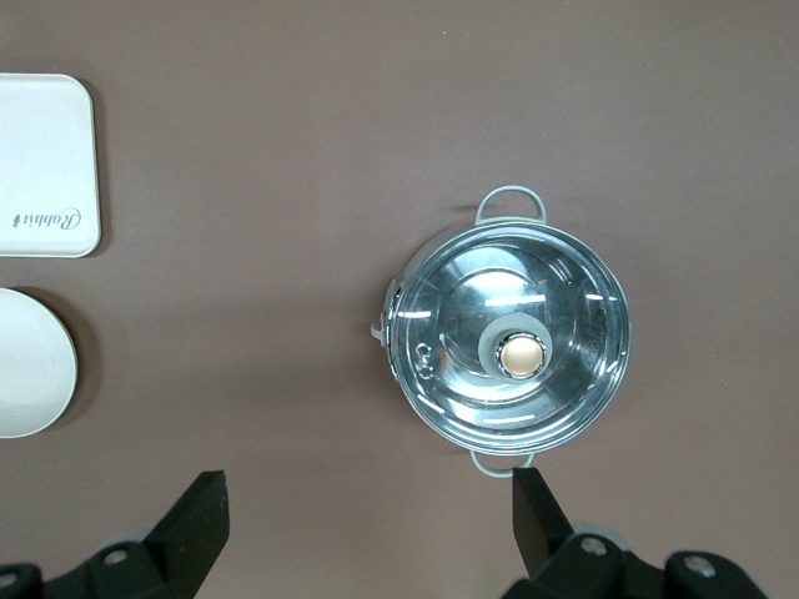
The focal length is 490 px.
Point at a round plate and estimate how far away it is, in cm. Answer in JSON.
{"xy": [38, 350], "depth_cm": 63.0}
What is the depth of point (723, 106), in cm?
57.4
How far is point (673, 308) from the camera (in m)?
0.611
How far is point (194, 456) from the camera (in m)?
0.654
